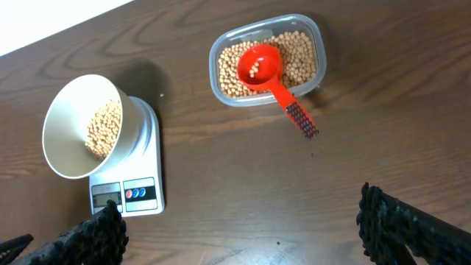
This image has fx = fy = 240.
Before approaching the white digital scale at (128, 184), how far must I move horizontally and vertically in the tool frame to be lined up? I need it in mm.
Left by 188 millimeters; down by 190 millimeters.

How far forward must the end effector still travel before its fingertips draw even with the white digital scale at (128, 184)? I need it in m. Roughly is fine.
0.27 meters.

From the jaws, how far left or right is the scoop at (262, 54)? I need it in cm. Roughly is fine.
Right by 4 centimeters.

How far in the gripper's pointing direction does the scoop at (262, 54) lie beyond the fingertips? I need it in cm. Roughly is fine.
29 centimeters.

